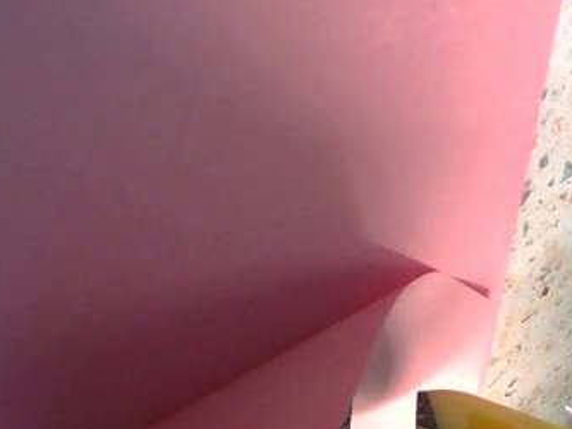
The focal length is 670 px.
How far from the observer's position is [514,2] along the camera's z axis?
0.228 ft

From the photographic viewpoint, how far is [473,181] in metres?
0.082

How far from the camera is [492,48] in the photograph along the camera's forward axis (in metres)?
0.071

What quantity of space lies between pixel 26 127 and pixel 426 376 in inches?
2.80

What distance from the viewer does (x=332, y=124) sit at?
65 millimetres

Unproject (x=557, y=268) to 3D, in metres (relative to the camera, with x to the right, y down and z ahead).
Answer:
(0.047, 0.009, 0.111)

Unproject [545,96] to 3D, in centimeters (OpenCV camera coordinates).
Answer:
(3.4, -1.6, 8.4)

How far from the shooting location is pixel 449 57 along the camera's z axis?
68 millimetres

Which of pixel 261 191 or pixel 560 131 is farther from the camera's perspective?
pixel 560 131

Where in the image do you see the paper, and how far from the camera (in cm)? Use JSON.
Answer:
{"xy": [164, 108], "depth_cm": 5.5}

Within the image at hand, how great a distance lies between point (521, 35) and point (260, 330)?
0.044 meters

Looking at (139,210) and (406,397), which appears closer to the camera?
(139,210)

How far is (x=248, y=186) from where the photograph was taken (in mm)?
63

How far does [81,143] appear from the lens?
0.053 meters

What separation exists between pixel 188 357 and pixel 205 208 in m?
0.018

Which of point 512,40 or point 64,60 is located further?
point 512,40

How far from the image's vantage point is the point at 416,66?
0.218 feet

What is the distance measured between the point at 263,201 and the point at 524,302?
65mm
